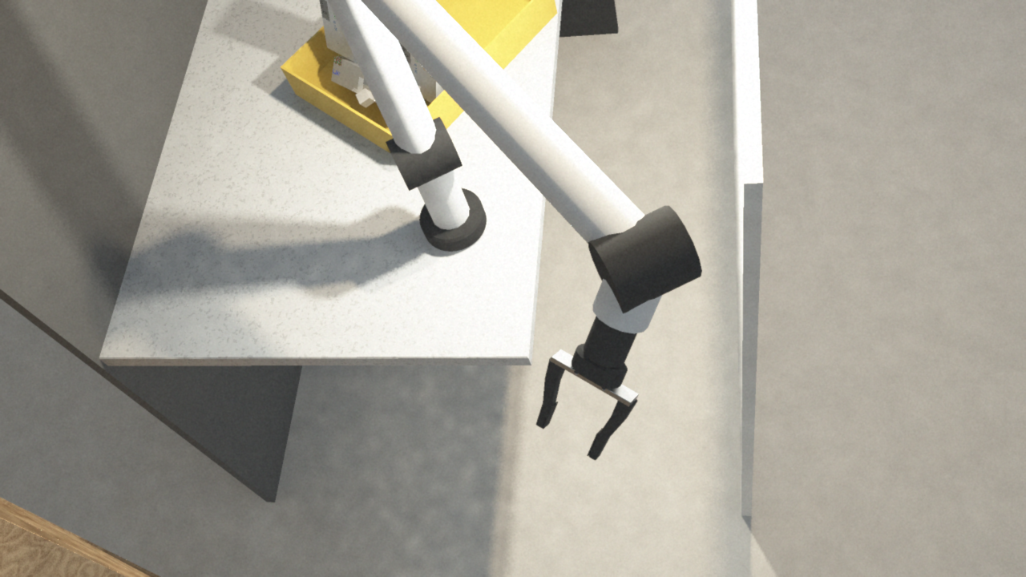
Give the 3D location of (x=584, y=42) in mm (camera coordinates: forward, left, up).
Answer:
(2793, -196, 670)

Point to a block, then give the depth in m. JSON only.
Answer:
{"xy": [365, 98], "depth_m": 1.743}

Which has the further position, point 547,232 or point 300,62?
point 547,232

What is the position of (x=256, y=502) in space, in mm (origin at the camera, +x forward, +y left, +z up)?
(2316, 579, -485)

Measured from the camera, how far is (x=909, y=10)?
8.653 ft

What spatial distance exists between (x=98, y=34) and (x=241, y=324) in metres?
0.538

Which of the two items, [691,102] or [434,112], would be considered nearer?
[434,112]

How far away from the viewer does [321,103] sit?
5.946 feet

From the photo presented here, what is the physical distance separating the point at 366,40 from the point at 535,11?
1.807 ft

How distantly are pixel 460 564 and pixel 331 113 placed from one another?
979 millimetres

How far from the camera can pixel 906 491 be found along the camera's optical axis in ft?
6.747

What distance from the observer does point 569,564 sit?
2114 mm

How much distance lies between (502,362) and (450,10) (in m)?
0.725

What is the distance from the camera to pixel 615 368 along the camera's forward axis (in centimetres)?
107.6

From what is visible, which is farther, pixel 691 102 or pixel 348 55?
pixel 691 102

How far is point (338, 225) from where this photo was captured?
67.41 inches

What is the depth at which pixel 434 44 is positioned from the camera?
111.3 cm

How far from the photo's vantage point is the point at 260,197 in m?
1.774
